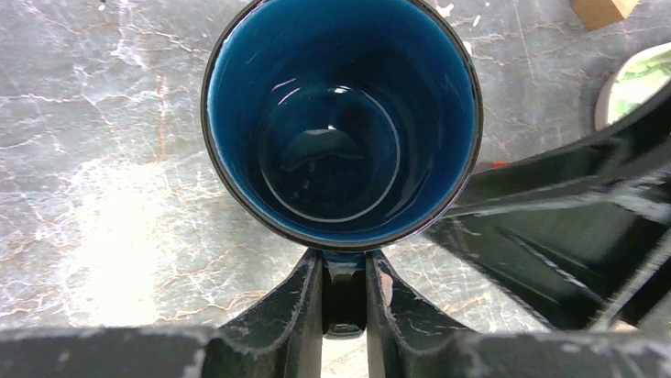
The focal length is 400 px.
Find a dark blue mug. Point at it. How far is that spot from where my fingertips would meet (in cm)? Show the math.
Where the fingertips would meet: at (344, 255), depth ~ 14.9 cm
Dark blue mug: at (342, 94), depth ~ 15.1 cm
Ahead = object depth - fingertip depth = 15.1 - 14.9 = 0.2 cm
Right of the fingertips ~ -0.1 cm
Down from the fingertips ~ -6.1 cm
Total distance = sqrt(ahead**2 + right**2 + down**2) = sqrt(0.2**2 + (-0.1)**2 + (-6.1)**2) = 6.1 cm
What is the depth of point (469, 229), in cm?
17.8
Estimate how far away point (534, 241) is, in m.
0.165
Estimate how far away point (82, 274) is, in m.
0.182
